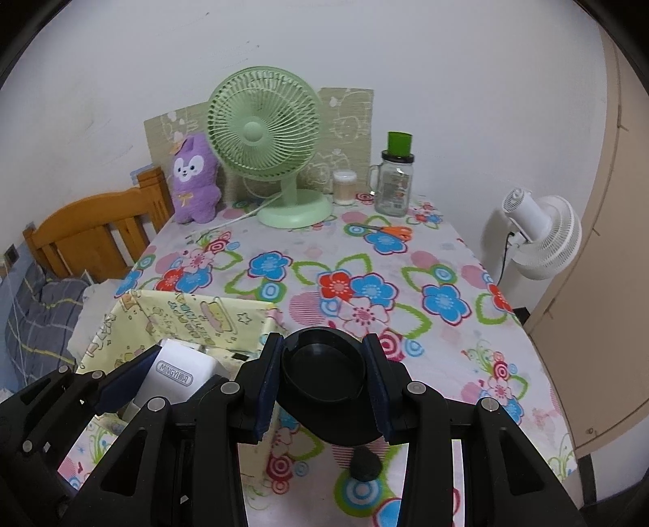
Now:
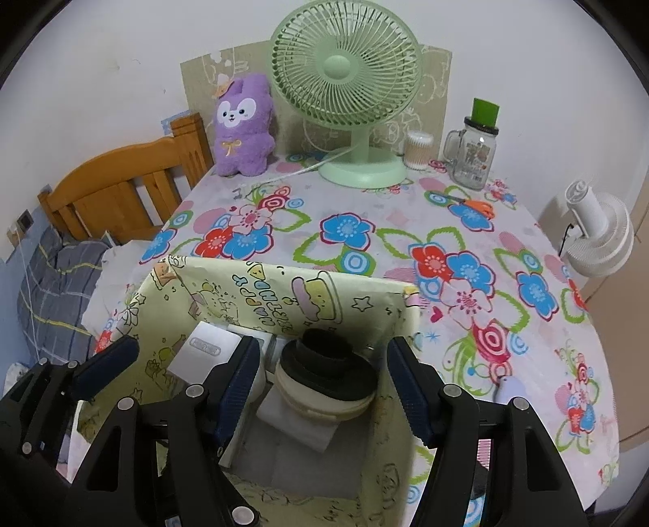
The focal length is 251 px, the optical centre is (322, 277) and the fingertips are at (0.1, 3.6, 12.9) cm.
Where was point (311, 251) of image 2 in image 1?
[238, 284]
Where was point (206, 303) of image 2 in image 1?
[157, 323]
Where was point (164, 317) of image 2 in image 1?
[129, 331]
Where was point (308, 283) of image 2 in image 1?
[210, 305]
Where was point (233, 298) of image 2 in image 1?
[171, 318]
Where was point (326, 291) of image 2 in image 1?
[220, 310]
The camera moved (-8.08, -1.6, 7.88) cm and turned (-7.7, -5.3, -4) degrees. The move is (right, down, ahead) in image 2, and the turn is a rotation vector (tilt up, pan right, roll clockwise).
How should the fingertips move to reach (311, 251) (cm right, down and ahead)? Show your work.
In image 1: (238, 284)
Lens distortion: too large to triangulate
Depth ≈ 30.9 cm
Right of the camera = (x − centre x) × depth ÷ focal length = (311 − 322) × 30.9 ÷ 251 = -1.4 cm
Down from the camera = (y − centre y) × depth ÷ focal length = (251 − 277) × 30.9 ÷ 251 = -3.2 cm
From the fingertips = (right, down, depth) − fingertips = (-1.4, -3.2, 30.9) − (0.1, 3.6, 12.9) = (-1.5, -6.8, 18.0) cm
Between the fingers? no
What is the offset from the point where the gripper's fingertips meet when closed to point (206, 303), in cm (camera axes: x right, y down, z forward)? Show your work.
In image 1: (157, 323)
Lens distortion: too large to triangulate
Depth ≈ 20.4 cm
Right of the camera ≈ -10.3 cm
Down from the camera ≈ 2.3 cm
From the fingertips = (right, down, depth) − fingertips = (-10.3, 2.3, 20.4) − (0.1, 3.6, 12.9) = (-10.4, -1.3, 7.5) cm
Between the fingers? no
